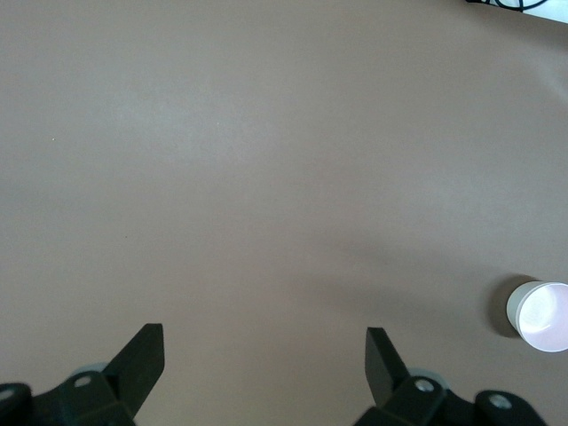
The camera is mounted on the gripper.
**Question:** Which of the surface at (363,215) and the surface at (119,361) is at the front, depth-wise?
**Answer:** The surface at (119,361)

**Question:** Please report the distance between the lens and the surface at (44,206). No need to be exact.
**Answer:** 24 inches

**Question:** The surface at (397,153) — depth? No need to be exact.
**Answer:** 23 inches

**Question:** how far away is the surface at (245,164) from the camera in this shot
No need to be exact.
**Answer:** 23 inches

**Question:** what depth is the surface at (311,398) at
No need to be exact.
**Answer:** 25 inches

